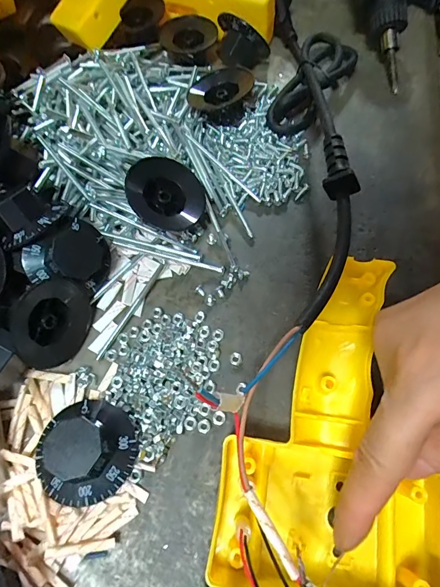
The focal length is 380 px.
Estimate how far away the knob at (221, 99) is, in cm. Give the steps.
Edges: (187, 93), (250, 93)
Physical size ≈ 4.6 cm
Size in the image = 250 − 187 = 63 px
Depth = focal length × physical size ÷ size in the image = 380 × 4.6 ÷ 63 = 27.7 cm
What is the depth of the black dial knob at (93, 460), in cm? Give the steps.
Edges: (87, 399), (87, 506)
Physical size ≈ 5.2 cm
Size in the image = 506 − 399 = 107 px
Depth = focal length × physical size ÷ size in the image = 380 × 5.2 ÷ 107 = 18.5 cm
